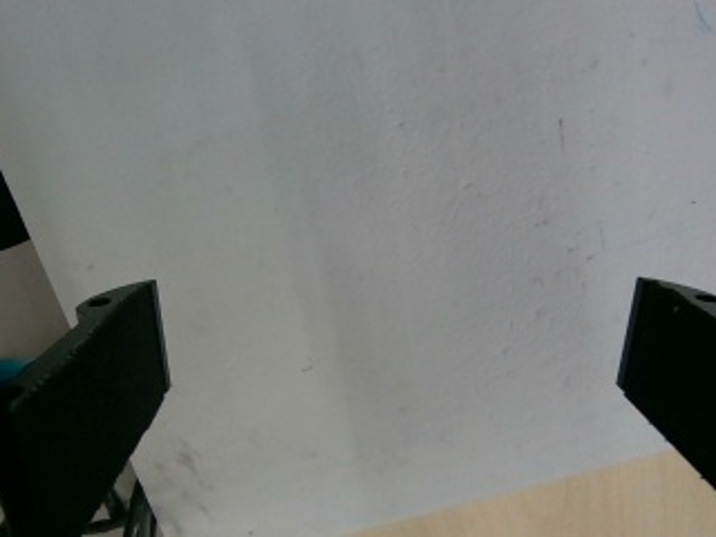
In camera coordinates, point (191, 144) has a depth of 0.202m.
As the crow flies, point (338, 450) to point (159, 168) is 0.161m.
The z-distance from the camera to point (267, 448) is 0.243m.
The 3D distance between point (567, 370) and point (191, 144) comes to 0.209m.
Measured from the camera, the closer of point (338, 450) and point (636, 381) is point (636, 381).
Checking point (417, 92) against point (567, 370), the one with less depth is point (417, 92).
Point (159, 168) sits 0.203m from the camera.
